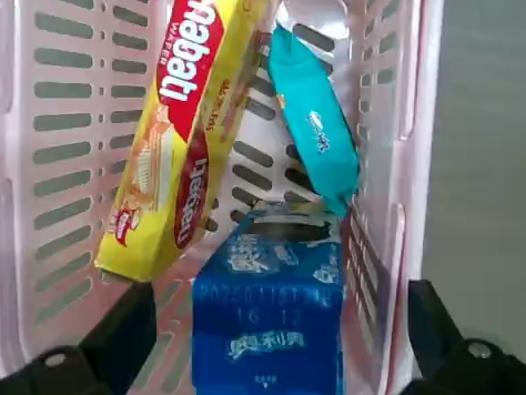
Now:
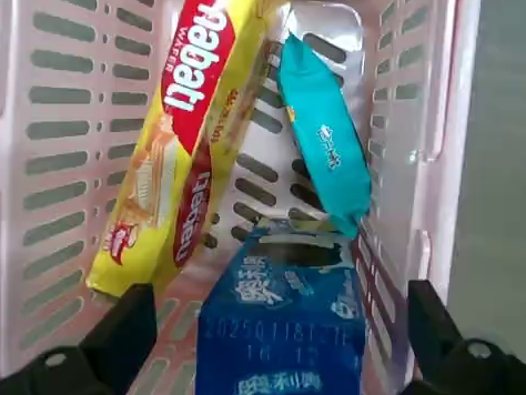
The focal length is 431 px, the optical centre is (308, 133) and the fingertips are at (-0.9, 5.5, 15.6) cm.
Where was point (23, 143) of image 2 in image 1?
[31, 135]
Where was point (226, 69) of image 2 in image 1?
[217, 60]
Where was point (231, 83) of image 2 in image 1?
[222, 74]
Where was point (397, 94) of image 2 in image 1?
[378, 80]
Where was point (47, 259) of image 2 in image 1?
[57, 241]
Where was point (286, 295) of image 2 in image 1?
[273, 265]
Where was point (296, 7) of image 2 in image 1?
out of view
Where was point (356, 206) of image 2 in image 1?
[345, 187]
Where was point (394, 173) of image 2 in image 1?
[376, 154]
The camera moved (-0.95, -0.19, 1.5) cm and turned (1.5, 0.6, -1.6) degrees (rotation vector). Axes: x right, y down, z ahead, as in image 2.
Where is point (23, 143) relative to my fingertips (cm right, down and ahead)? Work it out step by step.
Same point in image 1: (31, 135)
Lens distortion: small
Without the rotation = (31, 135) rotated by (-1.5, -0.6, 1.6) degrees = (24, 138)
Parallax in y = 138 − 143 = -5 px, too small to triangulate
Depth ≈ 19.1 cm
Right of the camera ≈ -12.8 cm
Down from the camera ≈ 0.4 cm
From the fingertips = (right, down, depth) − fingertips = (-12.8, 0.4, 19.1) − (-0.9, 5.5, 15.6) = (-11.9, -5.1, 3.5) cm
Would the fingertips close on that exact spot? no
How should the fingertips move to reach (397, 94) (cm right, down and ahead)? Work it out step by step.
Same point in image 1: (378, 80)
Lens distortion: small
Without the rotation = (378, 80) rotated by (-1.5, -0.6, 1.6) degrees = (374, 93)
Parallax in x = 374 − 397 = -23 px
Pixels from centre = 374 − 308 = 66 px
Depth = (focal length × move right − pixels from centre × move ahead) / parallax = (431 × (-0.95) − 66 × 1.5) / (-23) = (-409.45 − 99) / (-23) = -508.45 / (-23) = 22.1 cm
Right of the camera = (x − centre x) × depth / focal length = (397 − 308) × 22.1 / 431 = 4.6 cm
Down from the camera = (y − centre y) × depth / focal length = (94 − 133) × 22.1 / 431 = -2.0 cm
From the fingertips = (right, down, depth) − fingertips = (4.6, -2.0, 22.1) − (-0.9, 5.5, 15.6) = (5.5, -7.5, 6.5) cm
Would the fingertips close on that exact spot? no
